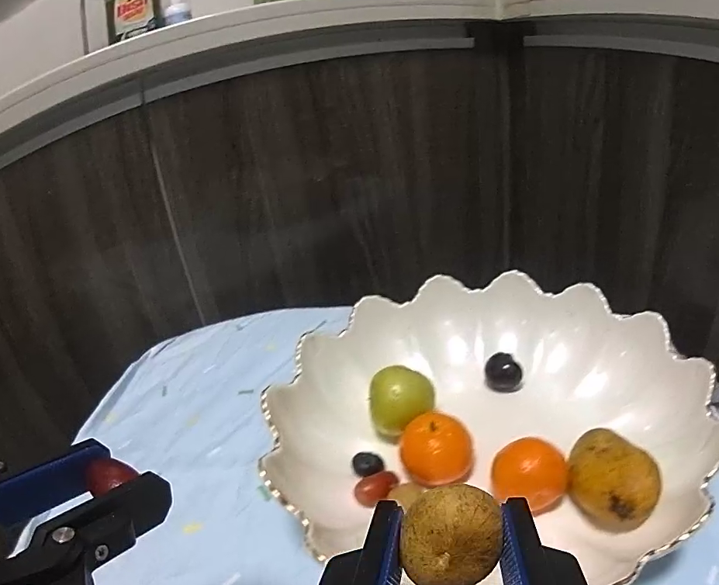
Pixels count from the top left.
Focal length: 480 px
Question: Report the depth value at the spot at pixel (582, 204). No need to be exact.
Answer: ~513 millimeters

Question: How far are the spot at pixel (367, 377) and the spot at pixel (451, 131) from each other? No need to be exact.
Answer: ~379 millimeters

Question: How much deeper does the spot at pixel (451, 131) sit in the image than the spot at pixel (367, 377)? No need to be exact.
Answer: ~236 millimeters

Question: Give me the range from the camera to the spot at pixel (314, 202). No need to be exact.
Answer: ~576 millimeters

Question: Between the spot at pixel (689, 87) and the spot at pixel (425, 195), which is nearer the lens?
Answer: the spot at pixel (689, 87)

Question: How much distance separates the camera from the spot at pixel (521, 136)? No need to be exact.
Answer: ~591 millimeters

Question: Give me the direct distance from the spot at pixel (582, 204) to the spot at pixel (314, 202). No need to be exact.
Answer: ~318 millimeters

